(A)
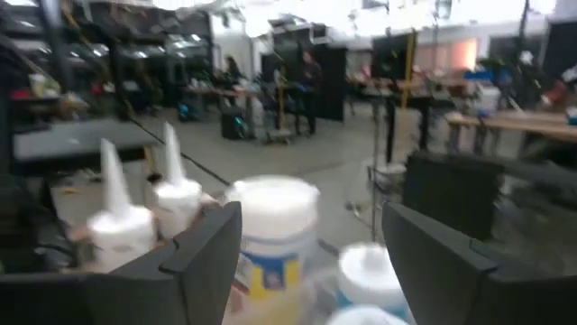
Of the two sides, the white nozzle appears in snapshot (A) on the left.
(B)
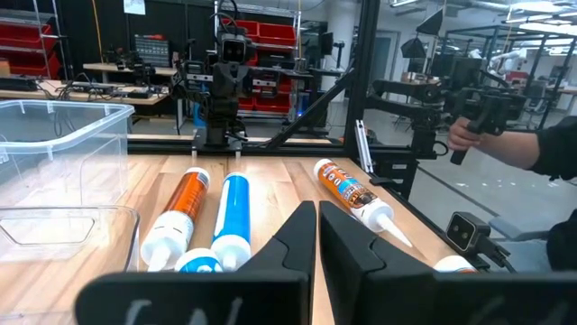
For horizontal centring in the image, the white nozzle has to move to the left.
